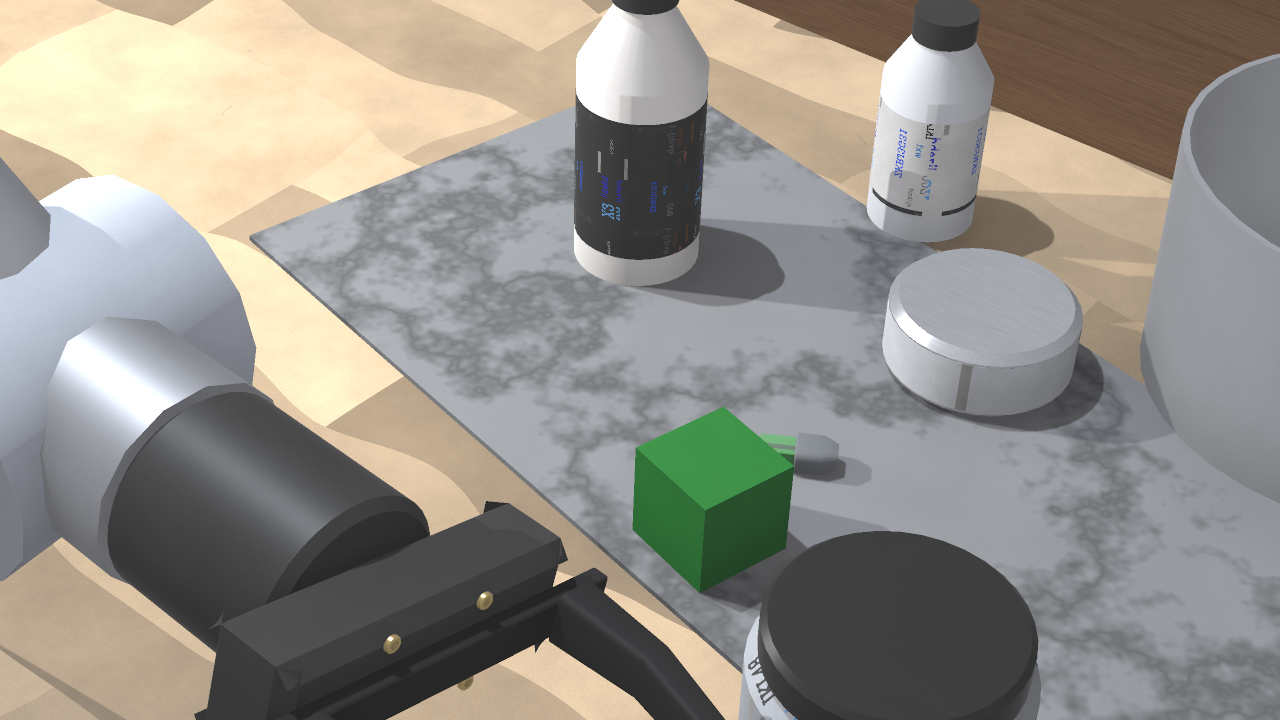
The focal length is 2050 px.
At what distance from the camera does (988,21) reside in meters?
3.105

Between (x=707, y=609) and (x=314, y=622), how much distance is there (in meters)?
0.312

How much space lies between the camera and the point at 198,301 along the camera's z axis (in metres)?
0.601

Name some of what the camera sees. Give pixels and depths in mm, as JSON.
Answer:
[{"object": "bottle", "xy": [931, 126], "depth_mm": 953}, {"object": "plug", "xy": [806, 452], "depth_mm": 852}]

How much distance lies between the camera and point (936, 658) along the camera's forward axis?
587mm

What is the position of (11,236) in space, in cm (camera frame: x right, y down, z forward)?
(-17.7, -3.5, 57.9)

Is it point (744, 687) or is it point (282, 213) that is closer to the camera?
point (744, 687)

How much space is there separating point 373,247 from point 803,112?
9.98 inches

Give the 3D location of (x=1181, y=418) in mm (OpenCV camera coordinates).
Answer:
(232, 25, 879)

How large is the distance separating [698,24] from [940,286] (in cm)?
31.4

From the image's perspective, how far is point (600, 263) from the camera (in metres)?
0.957

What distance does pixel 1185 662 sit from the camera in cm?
78.0

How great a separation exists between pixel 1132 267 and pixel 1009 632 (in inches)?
16.92

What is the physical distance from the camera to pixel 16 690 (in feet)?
2.477

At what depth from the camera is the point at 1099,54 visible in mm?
3037

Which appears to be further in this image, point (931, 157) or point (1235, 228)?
point (931, 157)

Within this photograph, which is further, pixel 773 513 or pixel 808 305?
pixel 808 305

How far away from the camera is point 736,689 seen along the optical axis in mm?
766
